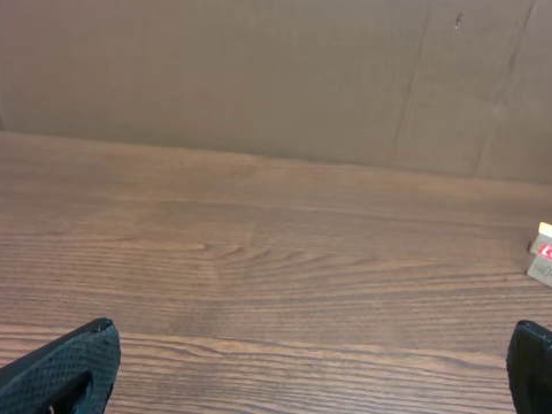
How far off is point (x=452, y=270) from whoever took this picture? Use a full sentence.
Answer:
Looking through the camera, point (x=452, y=270) is about 38.7 centimetres away.
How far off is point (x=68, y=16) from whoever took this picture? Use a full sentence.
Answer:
Looking through the camera, point (x=68, y=16) is about 56.6 centimetres away.
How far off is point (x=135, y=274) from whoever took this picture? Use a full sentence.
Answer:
Looking through the camera, point (x=135, y=274) is about 35.8 centimetres away.
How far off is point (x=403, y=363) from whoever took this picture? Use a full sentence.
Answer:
Looking through the camera, point (x=403, y=363) is about 28.5 centimetres away.
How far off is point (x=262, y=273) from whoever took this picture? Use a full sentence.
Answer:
Looking through the camera, point (x=262, y=273) is about 37.0 centimetres away.
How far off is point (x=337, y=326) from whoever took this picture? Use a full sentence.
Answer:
Looking through the camera, point (x=337, y=326) is about 31.6 centimetres away.
